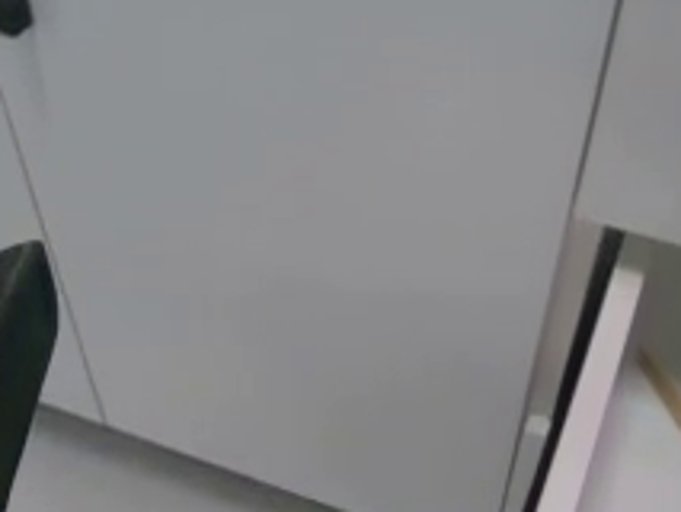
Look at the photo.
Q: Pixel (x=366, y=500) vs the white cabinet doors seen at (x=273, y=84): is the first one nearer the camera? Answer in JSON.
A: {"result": false}
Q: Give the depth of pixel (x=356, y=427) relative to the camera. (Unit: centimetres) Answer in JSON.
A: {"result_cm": 77.7}
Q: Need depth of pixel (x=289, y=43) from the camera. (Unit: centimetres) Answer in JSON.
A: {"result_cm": 55.2}
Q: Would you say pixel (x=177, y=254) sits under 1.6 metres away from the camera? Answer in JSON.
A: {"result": true}
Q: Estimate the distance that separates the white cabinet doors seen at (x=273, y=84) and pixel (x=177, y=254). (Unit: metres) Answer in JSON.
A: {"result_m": 0.181}
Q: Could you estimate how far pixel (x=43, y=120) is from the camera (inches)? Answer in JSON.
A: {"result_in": 26.4}
